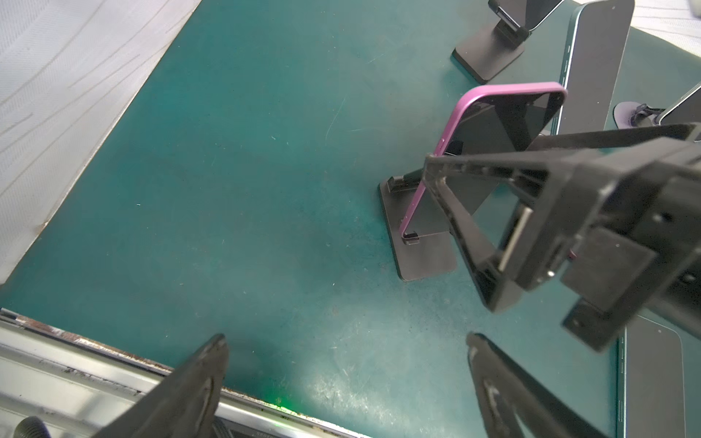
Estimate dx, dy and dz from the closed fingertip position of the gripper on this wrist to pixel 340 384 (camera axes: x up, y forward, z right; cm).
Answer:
(-10.8, 14.6, -0.5)

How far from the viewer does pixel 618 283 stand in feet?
0.259

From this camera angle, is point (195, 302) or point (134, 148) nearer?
point (195, 302)

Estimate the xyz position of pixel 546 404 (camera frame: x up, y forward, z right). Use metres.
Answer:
(-0.046, 0.063, 0.051)

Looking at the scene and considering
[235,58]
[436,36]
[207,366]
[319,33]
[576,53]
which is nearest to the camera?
[207,366]

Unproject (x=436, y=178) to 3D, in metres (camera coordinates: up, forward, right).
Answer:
(0.017, 0.139, 0.051)

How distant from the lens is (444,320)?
0.888ft

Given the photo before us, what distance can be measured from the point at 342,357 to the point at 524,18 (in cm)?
44.7

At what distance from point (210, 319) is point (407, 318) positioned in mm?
201

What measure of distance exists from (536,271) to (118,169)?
0.369 meters

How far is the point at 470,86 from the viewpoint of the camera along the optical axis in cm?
37.1

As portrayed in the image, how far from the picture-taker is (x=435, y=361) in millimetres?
258

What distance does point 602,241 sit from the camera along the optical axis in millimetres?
81

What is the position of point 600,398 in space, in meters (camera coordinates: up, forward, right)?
(-0.194, 0.270, 0.280)

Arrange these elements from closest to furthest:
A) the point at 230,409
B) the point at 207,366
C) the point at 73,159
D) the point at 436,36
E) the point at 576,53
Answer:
the point at 207,366 → the point at 230,409 → the point at 576,53 → the point at 73,159 → the point at 436,36

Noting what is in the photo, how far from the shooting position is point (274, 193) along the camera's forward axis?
28.4cm

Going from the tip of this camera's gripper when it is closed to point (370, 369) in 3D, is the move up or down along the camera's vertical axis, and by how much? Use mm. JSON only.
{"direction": "down", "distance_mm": 100}

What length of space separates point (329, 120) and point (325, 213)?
118 mm

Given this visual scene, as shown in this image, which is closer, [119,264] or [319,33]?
[119,264]

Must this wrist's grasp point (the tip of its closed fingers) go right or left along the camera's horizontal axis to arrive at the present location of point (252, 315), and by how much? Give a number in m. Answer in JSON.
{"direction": "left", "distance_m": 0.094}

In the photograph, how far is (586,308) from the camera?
88mm

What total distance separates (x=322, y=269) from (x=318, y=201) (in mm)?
73

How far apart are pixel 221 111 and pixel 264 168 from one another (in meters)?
0.090

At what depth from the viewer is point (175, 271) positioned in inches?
9.77

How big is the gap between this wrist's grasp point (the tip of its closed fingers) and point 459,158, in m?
0.097

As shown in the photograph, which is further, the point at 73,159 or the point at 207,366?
the point at 73,159

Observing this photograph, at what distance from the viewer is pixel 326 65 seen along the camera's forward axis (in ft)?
1.130
